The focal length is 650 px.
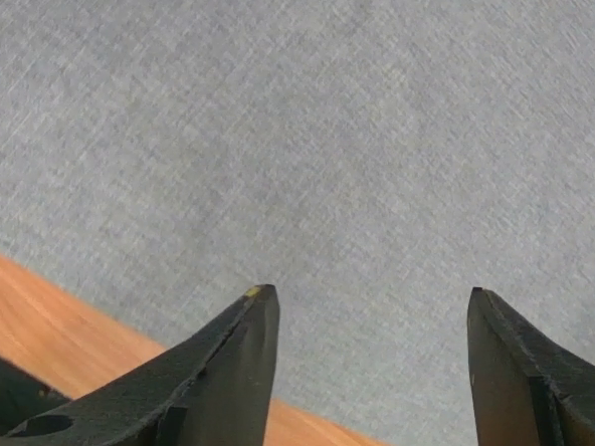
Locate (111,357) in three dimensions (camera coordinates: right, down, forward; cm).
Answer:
(-8.6, 6.3, 31.7)

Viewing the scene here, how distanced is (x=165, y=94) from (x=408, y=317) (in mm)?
175

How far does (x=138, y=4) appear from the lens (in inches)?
10.96

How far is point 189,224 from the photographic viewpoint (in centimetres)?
31.0

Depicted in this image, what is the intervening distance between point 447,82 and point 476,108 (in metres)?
0.02

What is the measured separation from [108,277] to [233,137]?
0.09 meters

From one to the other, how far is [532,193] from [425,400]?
137mm

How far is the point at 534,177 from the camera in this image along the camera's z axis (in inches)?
14.20

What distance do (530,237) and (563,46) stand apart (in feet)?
0.36

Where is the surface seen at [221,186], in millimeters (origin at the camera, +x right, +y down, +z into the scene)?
(-34, -17, 310)

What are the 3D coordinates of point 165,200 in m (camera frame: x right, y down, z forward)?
(-0.059, -0.010, 0.304)

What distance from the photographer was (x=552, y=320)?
39.5cm

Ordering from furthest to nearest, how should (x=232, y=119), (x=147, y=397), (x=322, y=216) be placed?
1. (x=322, y=216)
2. (x=232, y=119)
3. (x=147, y=397)

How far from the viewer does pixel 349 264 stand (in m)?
0.34

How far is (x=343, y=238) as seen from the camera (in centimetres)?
33.6

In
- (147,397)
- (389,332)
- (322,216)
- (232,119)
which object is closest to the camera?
(147,397)

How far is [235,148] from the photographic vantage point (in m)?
0.31

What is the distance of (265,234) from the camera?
0.32 m

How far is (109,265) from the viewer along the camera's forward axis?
305 millimetres

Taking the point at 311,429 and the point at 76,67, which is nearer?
the point at 76,67

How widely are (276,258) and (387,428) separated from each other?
0.426 feet

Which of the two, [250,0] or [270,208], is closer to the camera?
[250,0]

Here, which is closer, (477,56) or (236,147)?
(236,147)
